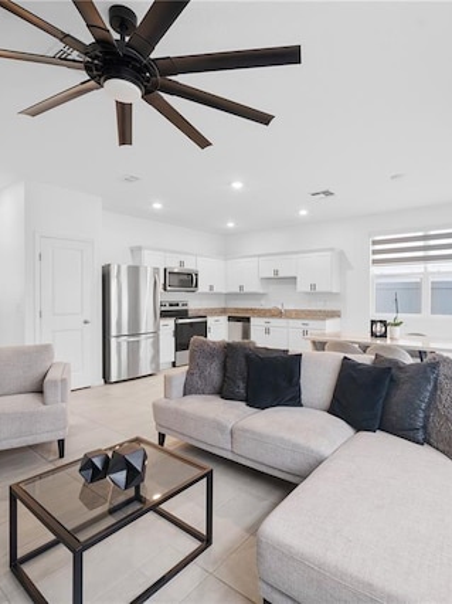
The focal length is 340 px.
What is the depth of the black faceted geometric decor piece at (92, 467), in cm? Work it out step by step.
Opposite edges: (93, 452), (93, 483)
True size ≈ 14.7 cm
Size in pixels = 483 - 452 = 31 px
Depth = focal length · true size / size in pixels = 340 · 14.7 / 31 = 161.2 cm
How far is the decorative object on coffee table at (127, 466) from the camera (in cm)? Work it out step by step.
Opposite edges: (126, 442), (126, 490)
True size ≈ 22.1 cm
Size in pixels = 490 - 442 = 48 px
Depth = focal length · true size / size in pixels = 340 · 22.1 / 48 = 156.5 cm
